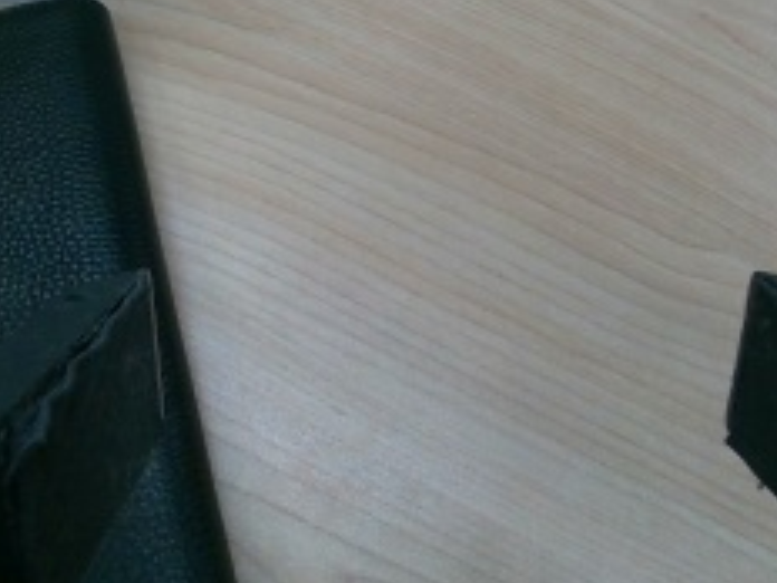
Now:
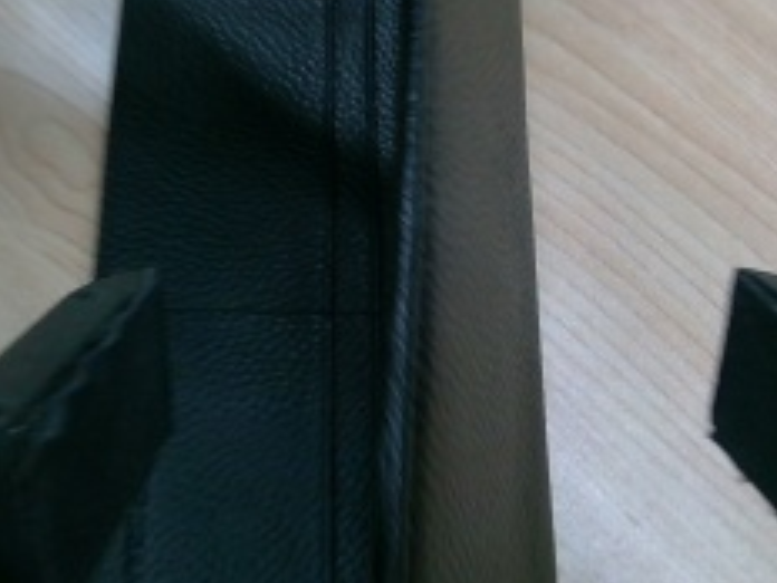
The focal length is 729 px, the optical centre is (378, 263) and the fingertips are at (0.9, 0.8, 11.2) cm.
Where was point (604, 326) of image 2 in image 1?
[315, 271]
